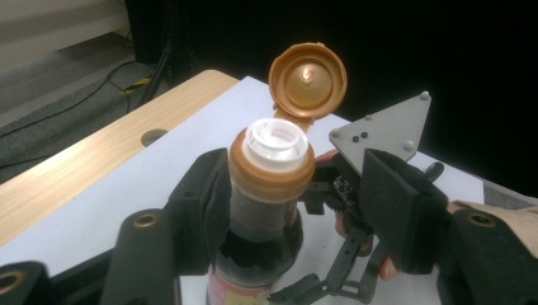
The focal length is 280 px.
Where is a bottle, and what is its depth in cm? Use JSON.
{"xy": [272, 151], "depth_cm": 12.0}
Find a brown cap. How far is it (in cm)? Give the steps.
Position in the image: (307, 73)
Opposite edges: (290, 47), (324, 116)
Size in the image = sqrt((324 - 290)**2 + (116 - 47)**2) = 77 px
True size ~ 3.9 cm
Depth = focal length * true size / size in the image = 280 * 3.9 / 77 = 14.2 cm
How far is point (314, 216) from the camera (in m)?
0.381
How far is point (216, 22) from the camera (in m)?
1.108
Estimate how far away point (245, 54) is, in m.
1.110
